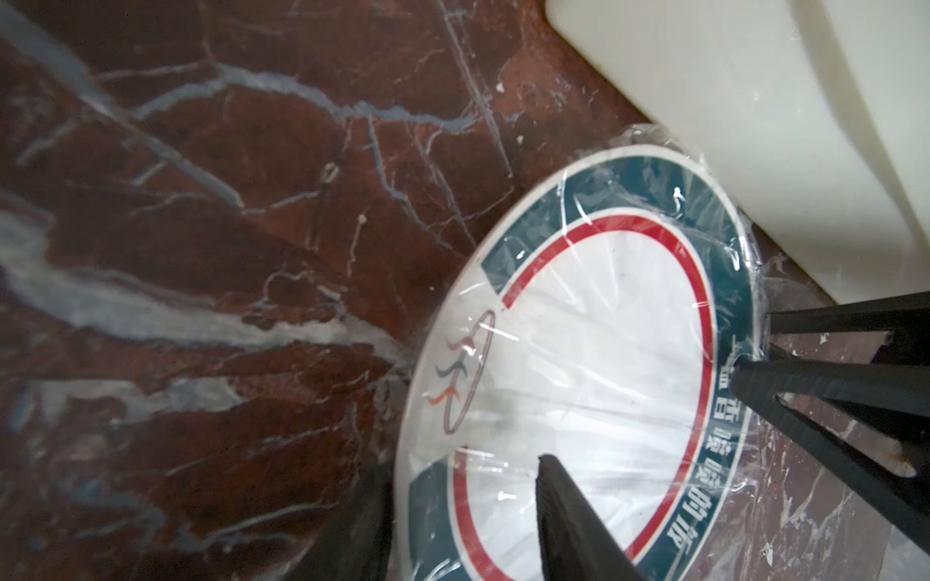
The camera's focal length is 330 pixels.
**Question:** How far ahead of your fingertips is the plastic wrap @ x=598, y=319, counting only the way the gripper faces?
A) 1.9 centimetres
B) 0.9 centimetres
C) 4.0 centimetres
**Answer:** C

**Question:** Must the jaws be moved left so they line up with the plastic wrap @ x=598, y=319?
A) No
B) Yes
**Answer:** A

